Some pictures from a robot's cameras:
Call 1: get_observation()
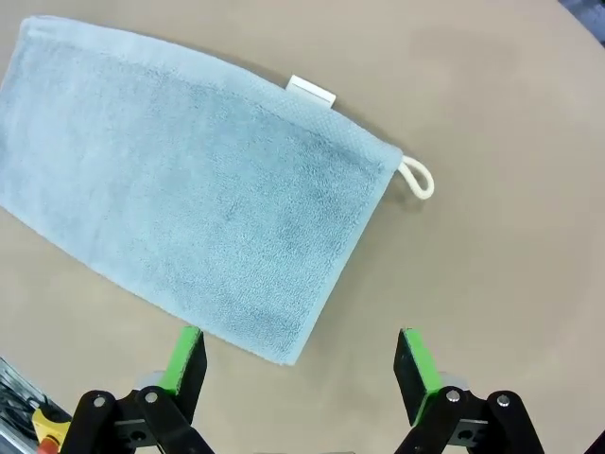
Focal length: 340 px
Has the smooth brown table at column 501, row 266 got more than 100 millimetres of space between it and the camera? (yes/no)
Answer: Yes.
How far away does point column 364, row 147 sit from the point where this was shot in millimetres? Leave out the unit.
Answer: 207
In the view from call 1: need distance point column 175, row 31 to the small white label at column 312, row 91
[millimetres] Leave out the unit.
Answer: 109
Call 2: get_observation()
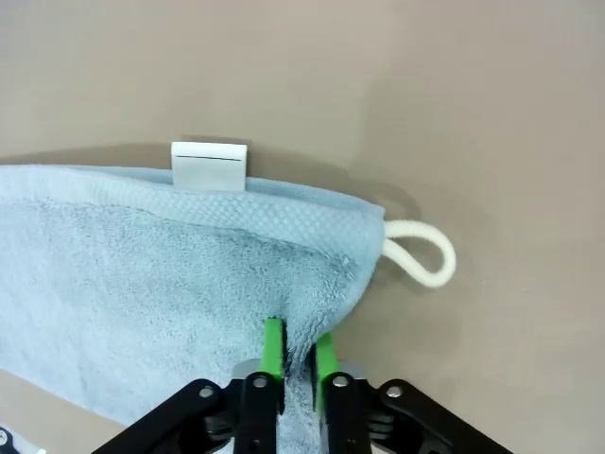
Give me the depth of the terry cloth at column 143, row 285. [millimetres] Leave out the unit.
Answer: 141
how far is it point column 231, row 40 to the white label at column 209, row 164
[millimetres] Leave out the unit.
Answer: 49
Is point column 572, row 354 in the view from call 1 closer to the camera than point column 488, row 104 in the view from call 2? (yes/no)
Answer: No.
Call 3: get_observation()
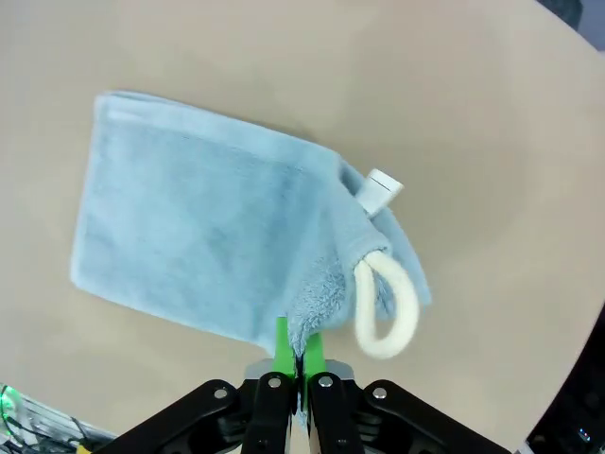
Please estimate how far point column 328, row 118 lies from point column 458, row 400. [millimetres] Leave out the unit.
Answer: 340
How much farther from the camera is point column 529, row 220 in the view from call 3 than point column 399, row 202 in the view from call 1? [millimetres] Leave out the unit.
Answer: 70
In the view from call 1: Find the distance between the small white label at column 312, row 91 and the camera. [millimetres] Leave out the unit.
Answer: 205
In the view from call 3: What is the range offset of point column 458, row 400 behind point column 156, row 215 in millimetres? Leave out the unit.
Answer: 84
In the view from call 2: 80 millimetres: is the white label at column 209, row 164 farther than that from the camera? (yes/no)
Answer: Yes.
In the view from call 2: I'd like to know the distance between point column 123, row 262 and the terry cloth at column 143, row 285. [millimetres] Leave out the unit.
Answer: 14
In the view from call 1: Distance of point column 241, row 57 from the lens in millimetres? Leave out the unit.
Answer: 202
